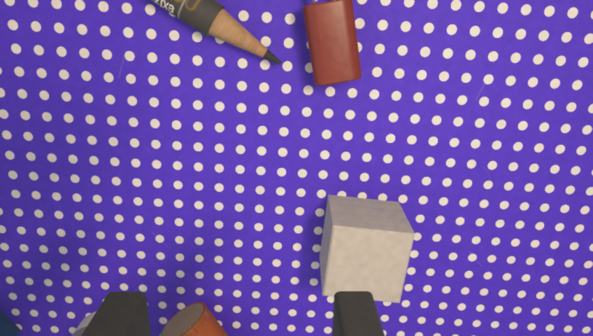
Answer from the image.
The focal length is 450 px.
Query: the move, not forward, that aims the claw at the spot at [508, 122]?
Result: 13.6cm to the right, 0.8cm up.
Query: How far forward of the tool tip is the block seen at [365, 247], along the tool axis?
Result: 12.0cm.
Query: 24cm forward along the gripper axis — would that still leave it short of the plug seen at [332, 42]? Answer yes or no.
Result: No.
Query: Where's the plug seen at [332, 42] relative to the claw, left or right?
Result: Right.
